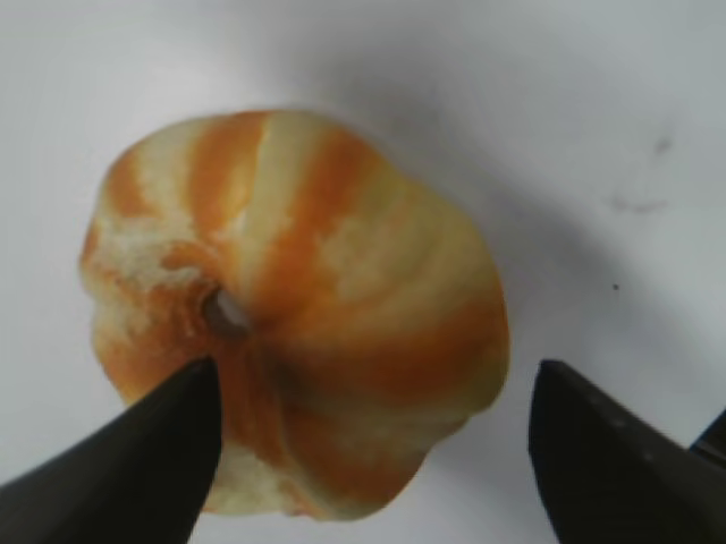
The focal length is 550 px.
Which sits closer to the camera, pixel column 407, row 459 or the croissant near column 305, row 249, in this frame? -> The croissant near column 305, row 249
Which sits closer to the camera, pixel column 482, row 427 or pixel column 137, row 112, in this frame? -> Pixel column 137, row 112
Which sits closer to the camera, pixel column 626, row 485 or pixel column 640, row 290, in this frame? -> Pixel column 626, row 485
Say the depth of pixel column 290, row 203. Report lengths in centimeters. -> 10.4 cm
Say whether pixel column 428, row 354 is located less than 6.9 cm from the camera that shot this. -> No
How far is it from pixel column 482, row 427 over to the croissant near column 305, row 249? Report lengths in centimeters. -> 9.0 cm
